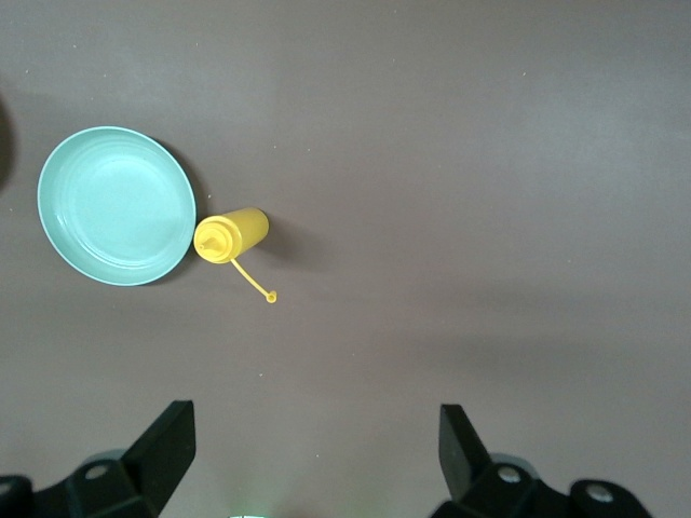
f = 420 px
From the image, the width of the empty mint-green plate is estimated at 0.20 m.
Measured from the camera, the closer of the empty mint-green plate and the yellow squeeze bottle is the yellow squeeze bottle.
